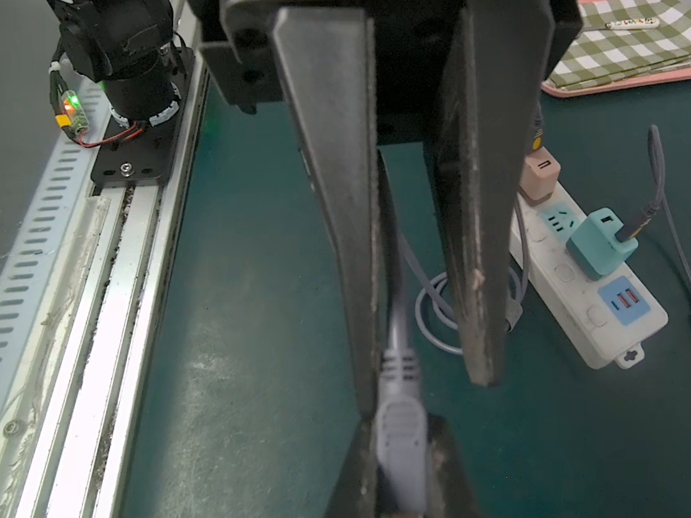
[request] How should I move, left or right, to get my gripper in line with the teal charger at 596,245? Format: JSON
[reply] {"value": "right"}
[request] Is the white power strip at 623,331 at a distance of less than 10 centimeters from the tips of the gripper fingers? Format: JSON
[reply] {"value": false}
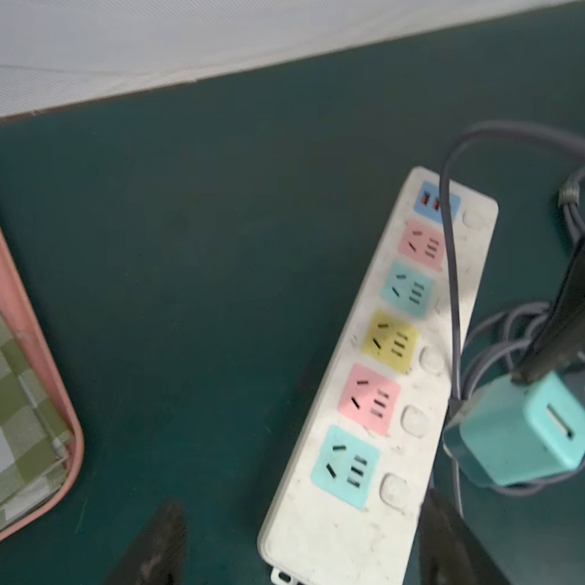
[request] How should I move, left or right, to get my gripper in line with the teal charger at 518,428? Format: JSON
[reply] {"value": "right"}
